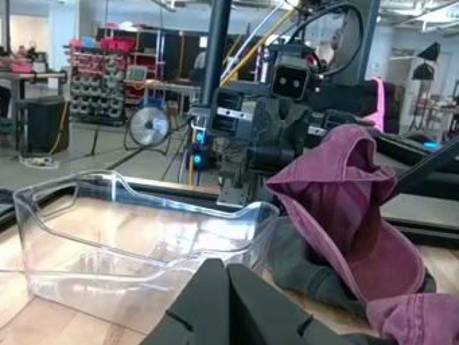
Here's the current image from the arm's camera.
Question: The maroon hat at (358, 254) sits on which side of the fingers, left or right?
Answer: Right.

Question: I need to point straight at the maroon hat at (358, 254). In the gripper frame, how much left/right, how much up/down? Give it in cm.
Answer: 17.2cm right and 15.7cm down.

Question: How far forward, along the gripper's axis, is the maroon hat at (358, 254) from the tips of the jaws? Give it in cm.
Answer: Roughly 33.4cm.

